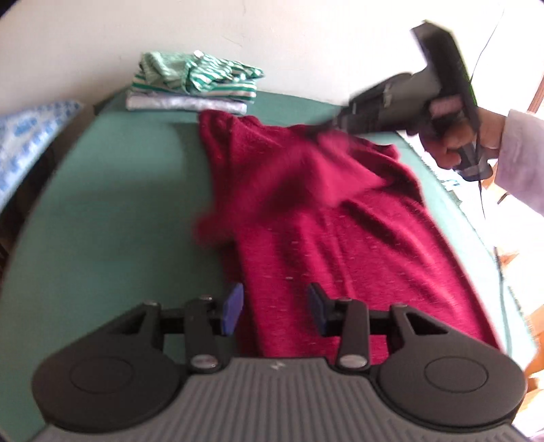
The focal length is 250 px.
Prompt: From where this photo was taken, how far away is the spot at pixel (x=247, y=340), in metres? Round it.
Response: 0.18 m.

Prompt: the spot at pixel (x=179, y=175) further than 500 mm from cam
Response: No.

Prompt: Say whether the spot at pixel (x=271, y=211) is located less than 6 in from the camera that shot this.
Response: No.

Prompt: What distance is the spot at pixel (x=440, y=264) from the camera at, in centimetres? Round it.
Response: 29 cm.

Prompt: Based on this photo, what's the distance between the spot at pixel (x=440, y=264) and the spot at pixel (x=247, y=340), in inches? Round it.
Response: 11 in.

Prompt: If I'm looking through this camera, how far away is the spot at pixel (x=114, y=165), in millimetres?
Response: 279 mm.

